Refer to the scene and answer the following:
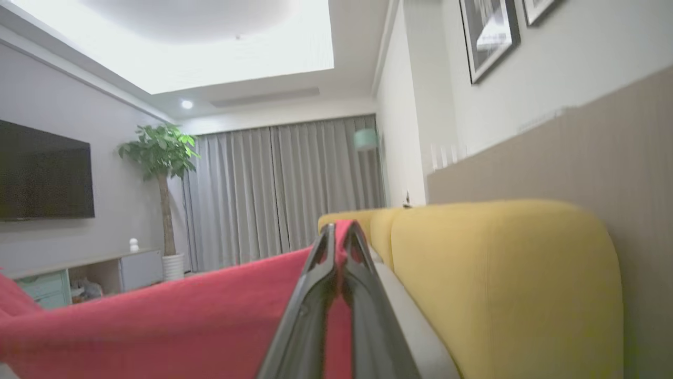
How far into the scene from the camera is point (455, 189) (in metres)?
1.35

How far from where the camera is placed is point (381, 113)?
3233 millimetres

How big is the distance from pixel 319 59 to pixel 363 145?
1.07 meters

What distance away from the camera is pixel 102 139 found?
256.6 centimetres

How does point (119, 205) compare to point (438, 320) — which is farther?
point (119, 205)

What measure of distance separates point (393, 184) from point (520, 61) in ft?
6.24

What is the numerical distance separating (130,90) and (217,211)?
5.840ft

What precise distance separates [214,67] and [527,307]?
11.685ft

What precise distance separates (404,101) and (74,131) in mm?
2981

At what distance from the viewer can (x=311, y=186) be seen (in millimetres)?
3760

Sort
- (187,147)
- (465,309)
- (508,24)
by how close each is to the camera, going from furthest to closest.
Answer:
(187,147)
(508,24)
(465,309)

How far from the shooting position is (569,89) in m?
0.89

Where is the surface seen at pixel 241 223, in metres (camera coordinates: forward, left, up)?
(3.788, 1.406, -0.191)

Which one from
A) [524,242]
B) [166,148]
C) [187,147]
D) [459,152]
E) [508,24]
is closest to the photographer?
[524,242]

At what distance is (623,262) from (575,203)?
174mm

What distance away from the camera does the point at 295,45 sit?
266.8 cm

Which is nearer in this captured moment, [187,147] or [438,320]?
[438,320]

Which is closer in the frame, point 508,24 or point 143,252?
point 508,24

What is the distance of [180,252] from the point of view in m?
3.56

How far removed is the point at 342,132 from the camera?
376.5 centimetres

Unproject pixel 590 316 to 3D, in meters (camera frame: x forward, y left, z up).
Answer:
(0.485, -0.496, -0.208)

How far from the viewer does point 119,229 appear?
265.6cm

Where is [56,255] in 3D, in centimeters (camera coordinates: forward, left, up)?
(201.3, 229.6, -36.5)
